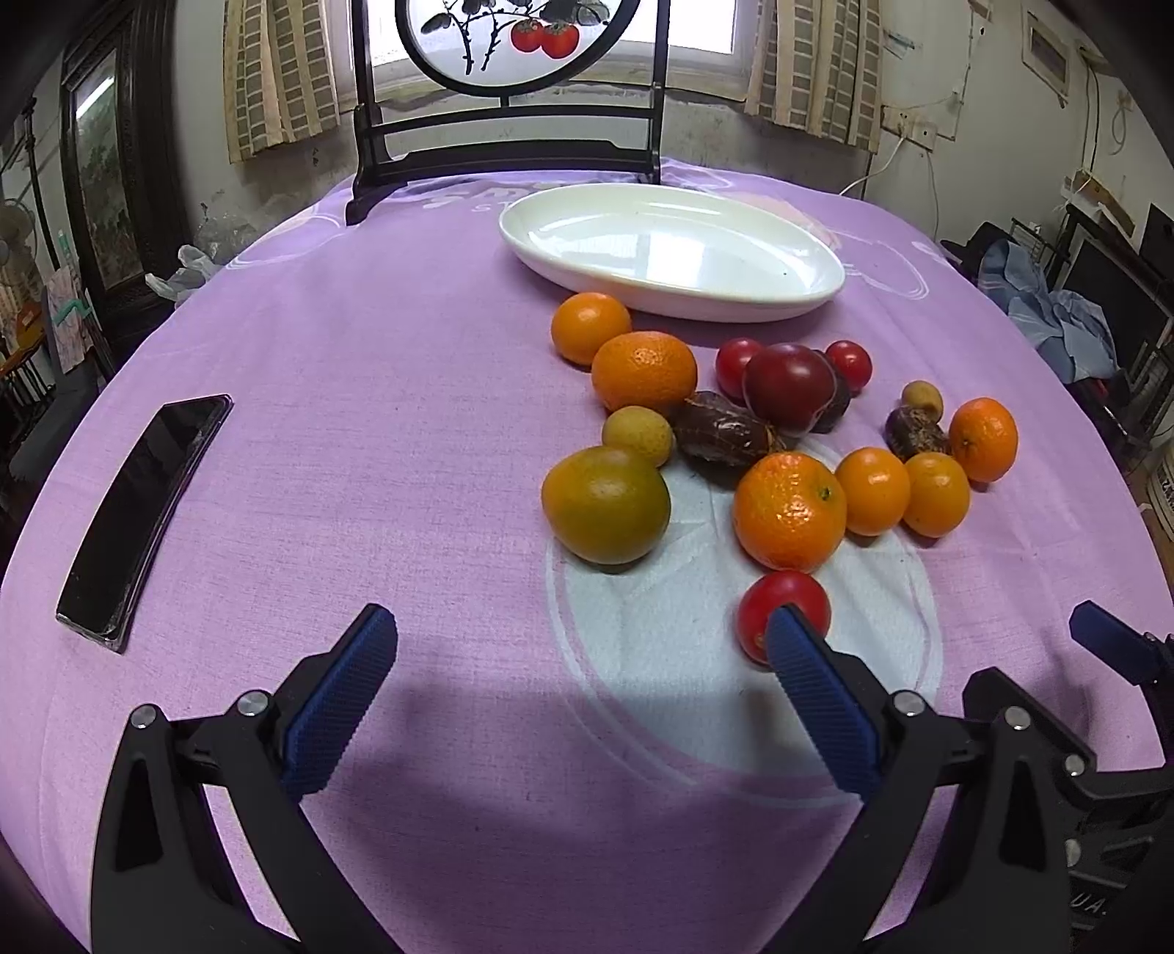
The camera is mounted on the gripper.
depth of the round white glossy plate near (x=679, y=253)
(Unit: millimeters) ~314 millimeters
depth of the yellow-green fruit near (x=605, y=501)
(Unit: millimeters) ~133 millimeters
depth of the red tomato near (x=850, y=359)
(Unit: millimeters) ~208 millimeters
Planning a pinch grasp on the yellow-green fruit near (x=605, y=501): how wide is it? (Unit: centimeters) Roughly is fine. ~4 centimeters
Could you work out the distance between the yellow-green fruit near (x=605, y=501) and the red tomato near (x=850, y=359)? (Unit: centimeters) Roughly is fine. ~17 centimeters
